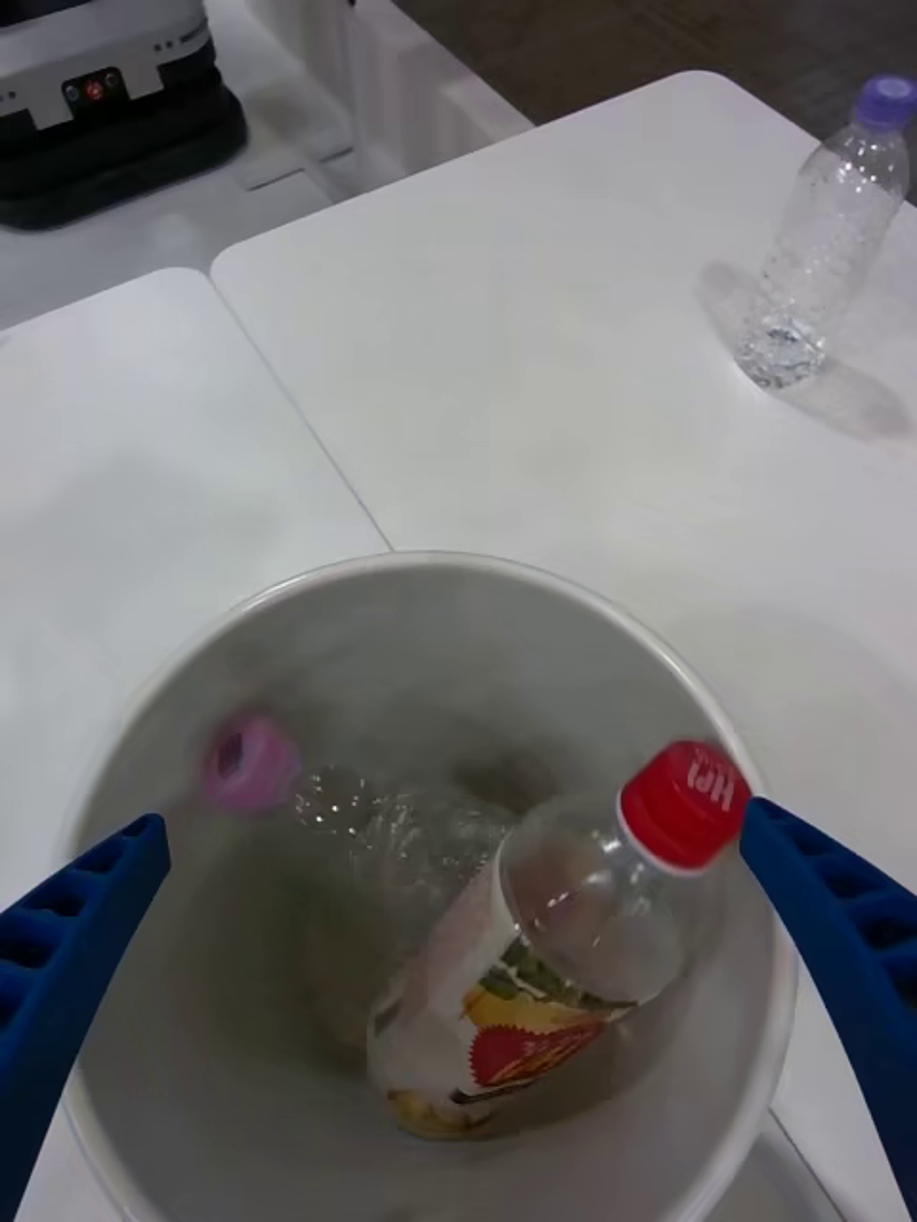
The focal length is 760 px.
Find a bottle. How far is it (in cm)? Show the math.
Location: (839, 214)
Opposite edges: (786, 209), (876, 252)
Apparent size = √((876 − 786)² + (252 − 209)²) = 100 px
Actual size ≈ 6.7 cm
Depth = focal length × actual size ÷ apparent size = 760 × 6.7 ÷ 100 = 50.9 cm
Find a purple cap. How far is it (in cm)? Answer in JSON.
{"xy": [883, 104], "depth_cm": 43.2}
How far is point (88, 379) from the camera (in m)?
0.614
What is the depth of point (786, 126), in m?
0.767
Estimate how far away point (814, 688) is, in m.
0.476
